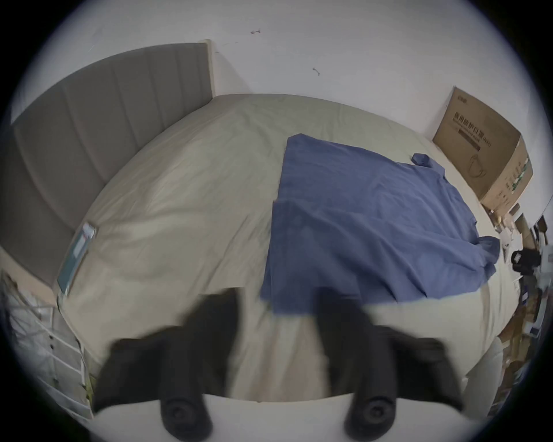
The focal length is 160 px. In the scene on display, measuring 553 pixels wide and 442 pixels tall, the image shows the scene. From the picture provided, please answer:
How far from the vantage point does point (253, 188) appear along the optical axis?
267mm

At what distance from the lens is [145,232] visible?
8.07 inches

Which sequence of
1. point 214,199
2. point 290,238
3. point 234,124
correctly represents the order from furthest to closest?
point 234,124 > point 214,199 > point 290,238

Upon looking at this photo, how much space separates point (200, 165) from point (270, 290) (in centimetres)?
27.8

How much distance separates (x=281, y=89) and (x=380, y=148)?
668 millimetres

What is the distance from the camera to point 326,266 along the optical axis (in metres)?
0.19

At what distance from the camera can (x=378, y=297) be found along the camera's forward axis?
0.560ft

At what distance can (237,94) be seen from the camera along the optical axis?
0.73 meters

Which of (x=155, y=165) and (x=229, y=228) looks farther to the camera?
(x=155, y=165)

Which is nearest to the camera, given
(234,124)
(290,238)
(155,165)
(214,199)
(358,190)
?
(290,238)

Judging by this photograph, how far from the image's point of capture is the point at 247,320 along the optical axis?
15.3 centimetres

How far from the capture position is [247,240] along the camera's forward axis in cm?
21.0

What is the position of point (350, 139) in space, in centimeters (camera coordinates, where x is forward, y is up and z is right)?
(41.7, 24.5, 22.0)

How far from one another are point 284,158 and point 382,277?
279mm

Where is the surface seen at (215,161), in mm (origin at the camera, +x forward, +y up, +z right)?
(312, 126, -127)

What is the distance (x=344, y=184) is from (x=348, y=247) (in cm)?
13.5

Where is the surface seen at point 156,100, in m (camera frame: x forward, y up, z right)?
(0.363, 0.422, -0.418)

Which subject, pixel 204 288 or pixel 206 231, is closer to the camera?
pixel 204 288

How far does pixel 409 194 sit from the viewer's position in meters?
0.28

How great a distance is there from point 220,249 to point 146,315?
134mm

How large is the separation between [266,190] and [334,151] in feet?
0.71

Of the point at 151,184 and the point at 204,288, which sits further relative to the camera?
the point at 151,184

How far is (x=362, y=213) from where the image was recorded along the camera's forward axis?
0.24 metres
